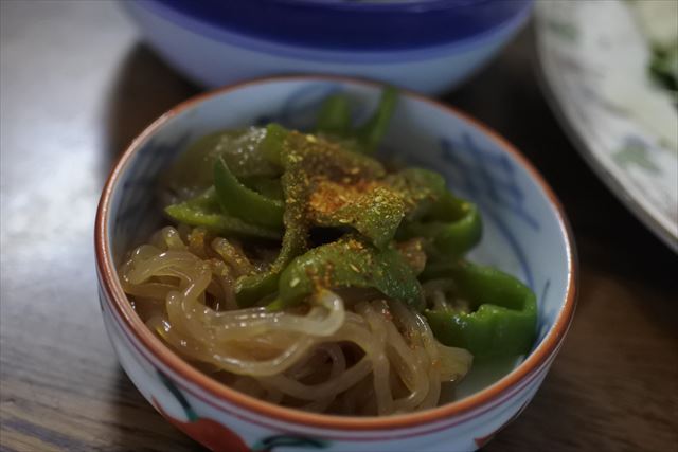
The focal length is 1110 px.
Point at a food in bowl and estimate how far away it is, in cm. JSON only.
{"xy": [322, 270], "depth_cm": 25.5}
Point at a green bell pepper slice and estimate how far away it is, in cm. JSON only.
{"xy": [350, 272], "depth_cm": 25.7}
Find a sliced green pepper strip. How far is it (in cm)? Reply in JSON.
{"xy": [297, 196], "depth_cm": 27.8}
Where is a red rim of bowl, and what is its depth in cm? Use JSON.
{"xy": [298, 414], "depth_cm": 22.9}
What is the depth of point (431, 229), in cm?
30.2
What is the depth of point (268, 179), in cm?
29.1
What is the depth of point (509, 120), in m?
0.385
